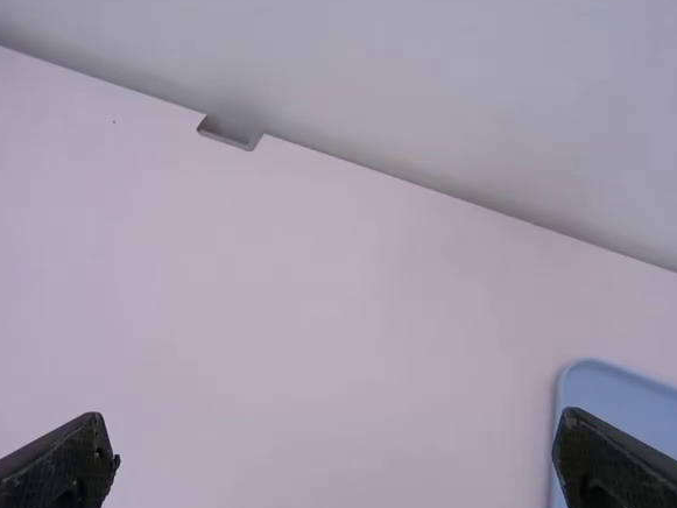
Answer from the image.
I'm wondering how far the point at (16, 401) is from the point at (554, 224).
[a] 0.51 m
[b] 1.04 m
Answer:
[a] 0.51 m
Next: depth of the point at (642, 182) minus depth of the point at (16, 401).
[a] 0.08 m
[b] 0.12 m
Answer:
[b] 0.12 m
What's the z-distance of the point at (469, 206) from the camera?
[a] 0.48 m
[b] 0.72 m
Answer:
[a] 0.48 m
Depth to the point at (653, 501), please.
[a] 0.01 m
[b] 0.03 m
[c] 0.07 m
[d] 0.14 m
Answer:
[c] 0.07 m
